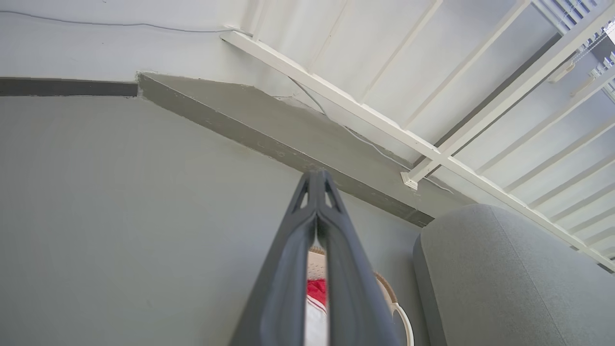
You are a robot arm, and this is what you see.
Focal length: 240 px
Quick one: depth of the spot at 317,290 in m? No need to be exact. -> 0.47m
